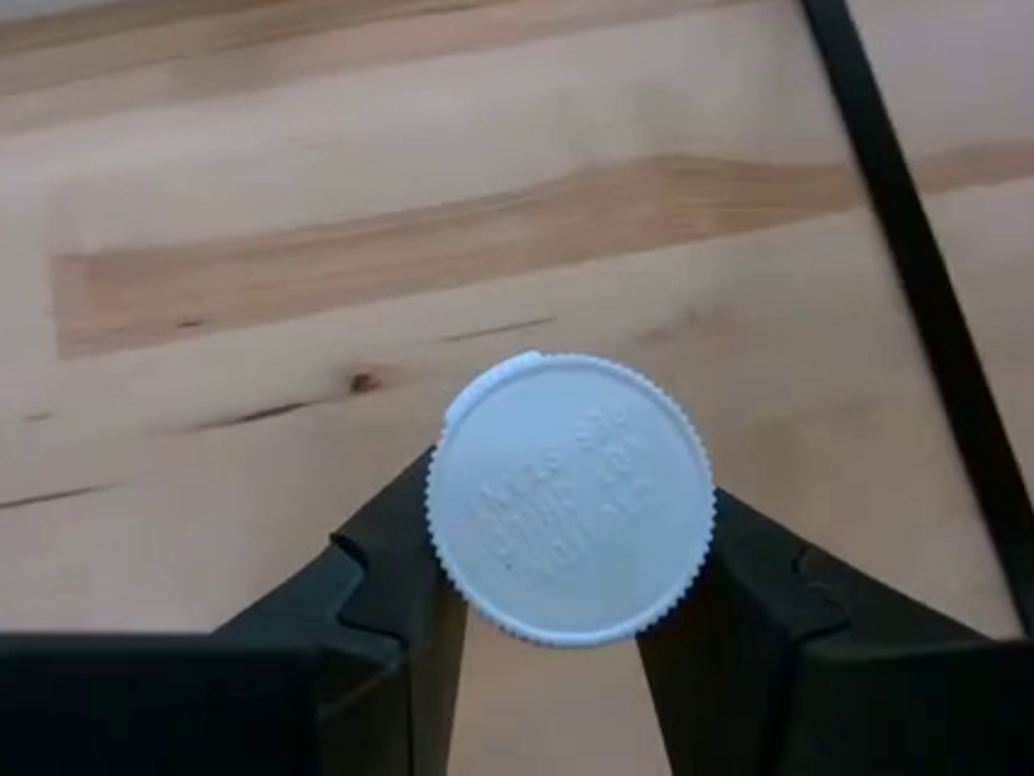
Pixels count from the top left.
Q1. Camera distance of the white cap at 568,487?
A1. 7.1 cm.

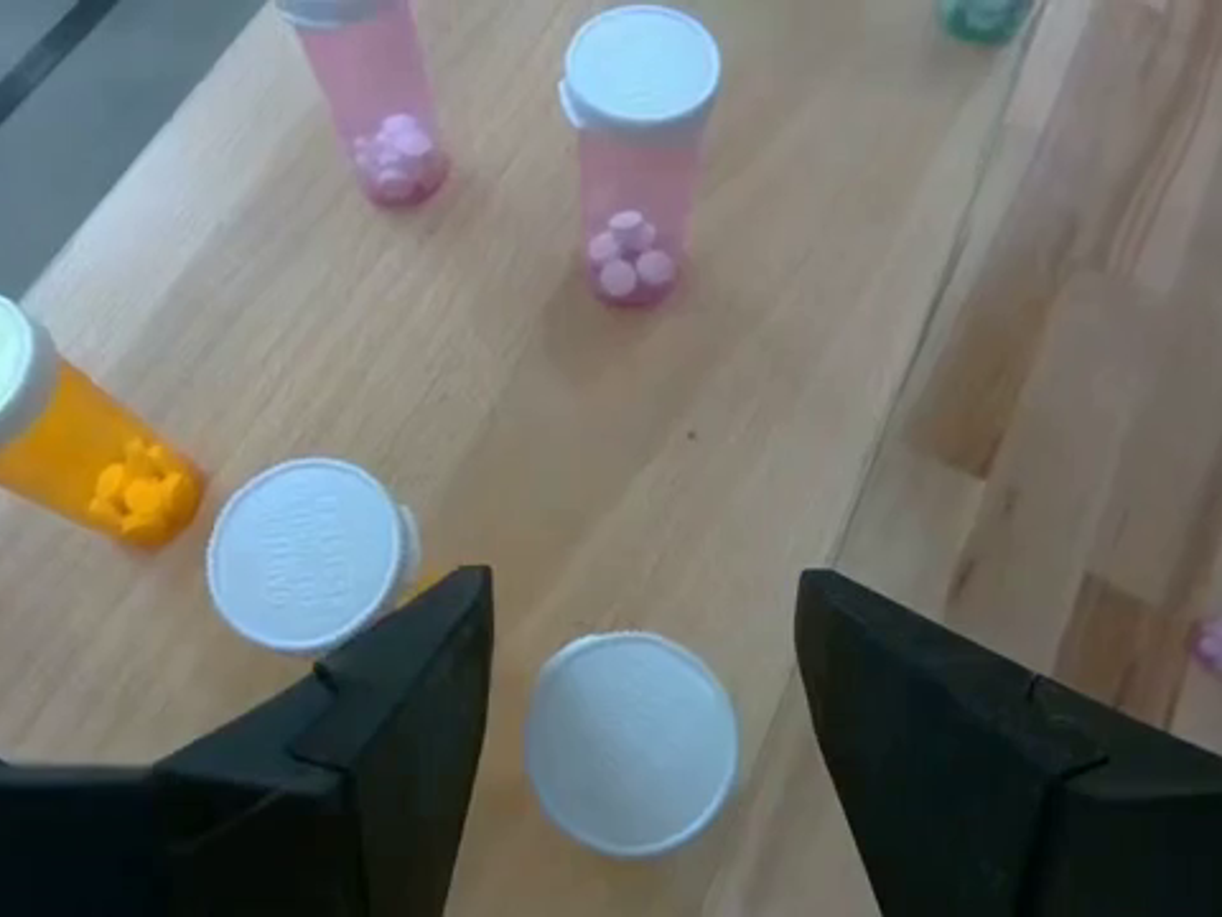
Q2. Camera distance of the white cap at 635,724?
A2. 9.9 cm.

